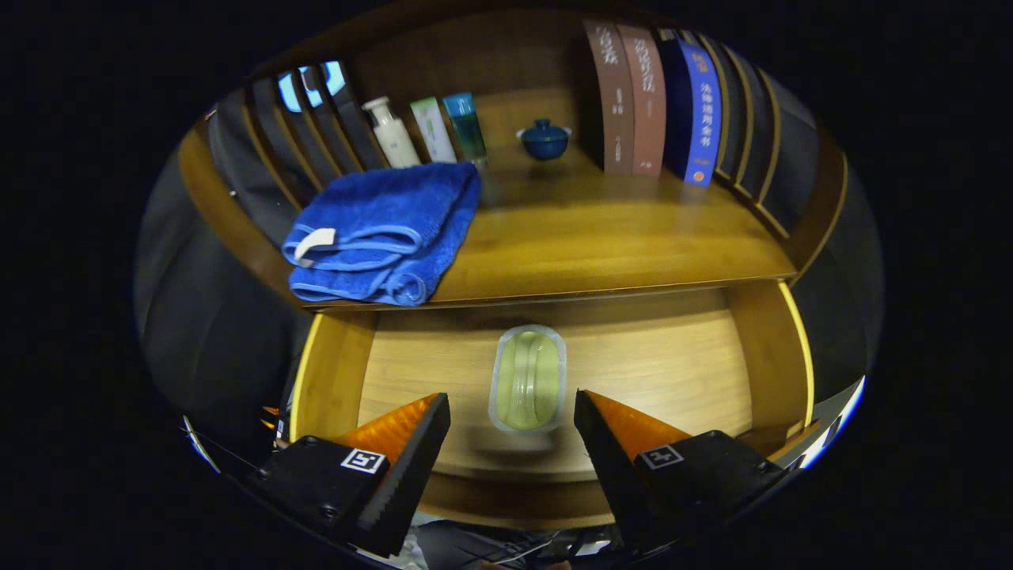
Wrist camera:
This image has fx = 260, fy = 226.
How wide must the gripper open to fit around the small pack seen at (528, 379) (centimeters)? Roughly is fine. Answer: 8 centimeters
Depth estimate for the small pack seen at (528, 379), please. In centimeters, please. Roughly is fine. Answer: 26 centimeters
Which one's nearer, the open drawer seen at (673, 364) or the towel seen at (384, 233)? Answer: The towel
